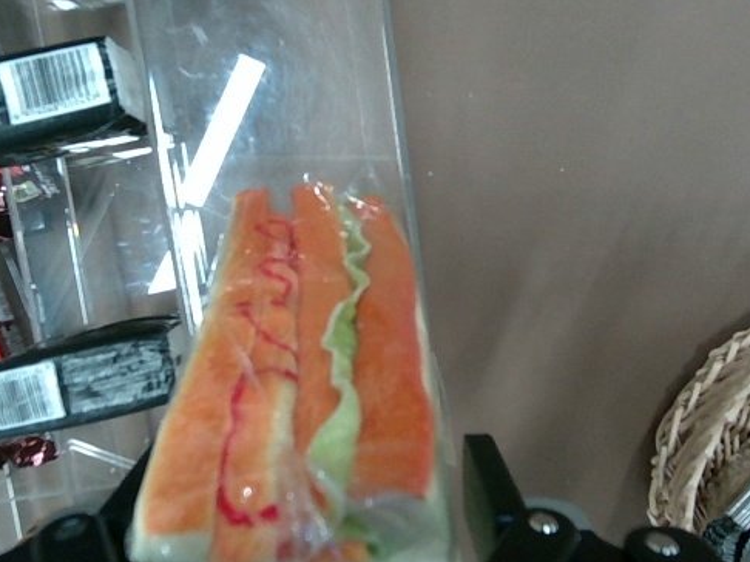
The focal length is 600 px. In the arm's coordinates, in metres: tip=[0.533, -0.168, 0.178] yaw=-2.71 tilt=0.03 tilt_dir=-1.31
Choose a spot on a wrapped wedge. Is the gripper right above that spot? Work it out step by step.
Wrapped wedge: pixel (297, 400)
Spot straight below the gripper: (349, 307)
Gap right in the picture ≈ -0.001 m
Gap up in the picture ≈ 0.033 m, after correcting for the viewing angle (in raw pixels, the point is below the landing spot)
Picture right, in the arm's axes = (cos(yaw), sin(yaw)) = (cos(-2.71), sin(-2.71)) = (-0.908, -0.418)
Picture up, in the arm's axes = (-sin(yaw), cos(yaw)) = (0.418, -0.908)
Move = gap right * picture right + gap up * picture up = -0.001 * (-0.908, -0.418) + 0.033 * (0.418, -0.908) = (0.015, -0.030) m
Goal = tip + move = (0.533, -0.168) + (0.015, -0.030) = (0.548, -0.198) m
Length of the move = sqrt(0.015^2 + (-0.030)^2) = 0.034 m
Lined up (within 0.02 m)? 0.034 >= 0.02, so no
